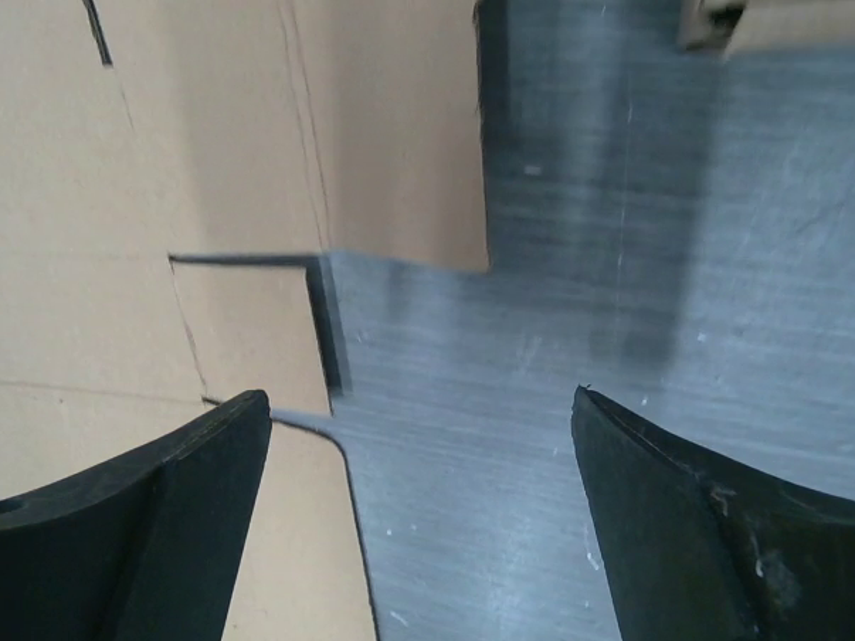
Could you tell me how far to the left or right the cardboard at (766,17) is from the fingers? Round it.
Right by 5 cm
